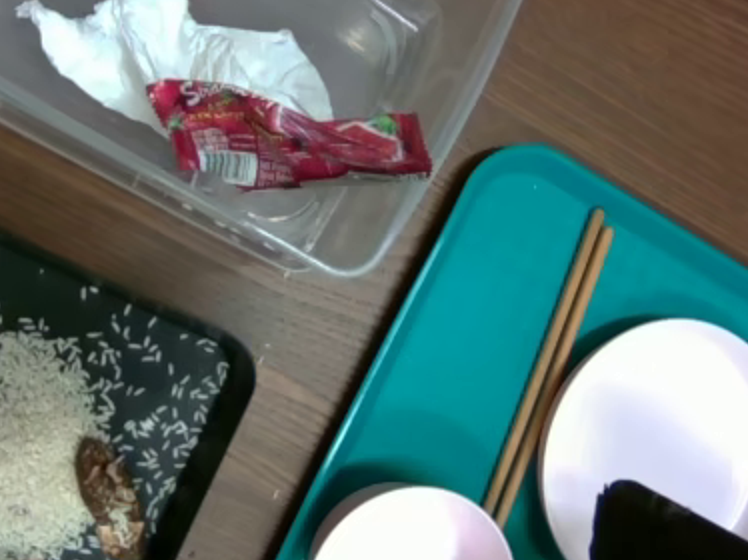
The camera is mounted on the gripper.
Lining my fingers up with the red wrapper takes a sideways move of twenty millimetres to the left.
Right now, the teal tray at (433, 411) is three hundred twenty millimetres from the gripper tips.
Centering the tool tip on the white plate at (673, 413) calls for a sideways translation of two hundred fifty-five millimetres to the right.
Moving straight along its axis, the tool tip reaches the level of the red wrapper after two hundred forty-nine millimetres.
